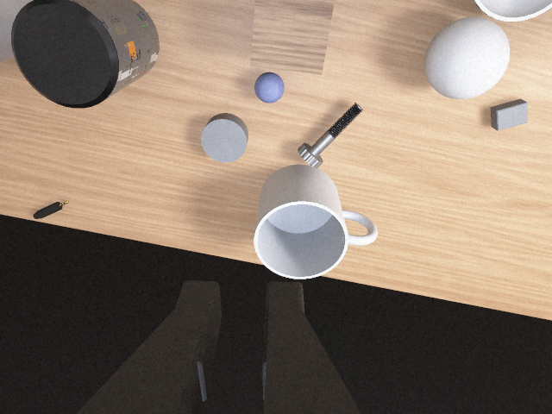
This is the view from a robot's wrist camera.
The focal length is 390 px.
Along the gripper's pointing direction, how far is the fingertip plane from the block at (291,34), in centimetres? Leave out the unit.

25.1

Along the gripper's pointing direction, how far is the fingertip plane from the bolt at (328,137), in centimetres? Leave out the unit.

29.1

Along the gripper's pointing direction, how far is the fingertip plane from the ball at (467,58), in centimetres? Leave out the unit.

24.6

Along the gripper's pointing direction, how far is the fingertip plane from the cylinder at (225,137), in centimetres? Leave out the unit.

29.0

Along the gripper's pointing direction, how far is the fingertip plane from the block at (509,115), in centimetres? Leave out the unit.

29.4

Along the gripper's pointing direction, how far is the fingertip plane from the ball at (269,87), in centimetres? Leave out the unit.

28.3

